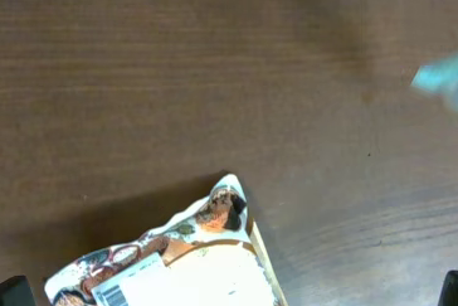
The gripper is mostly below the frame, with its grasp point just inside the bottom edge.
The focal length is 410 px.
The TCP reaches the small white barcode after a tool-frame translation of 84 mm left, 134 mm down and 130 mm forward.
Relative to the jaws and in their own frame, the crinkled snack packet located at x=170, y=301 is 50 mm left, 151 mm down and 142 mm forward.
